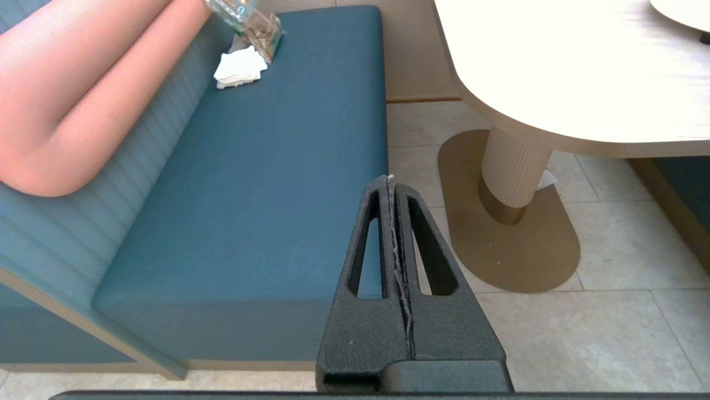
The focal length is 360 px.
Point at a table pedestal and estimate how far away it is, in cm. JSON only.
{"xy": [513, 172], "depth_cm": 103.6}
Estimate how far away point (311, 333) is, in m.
0.704
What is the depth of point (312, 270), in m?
0.609
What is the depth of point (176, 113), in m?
0.895
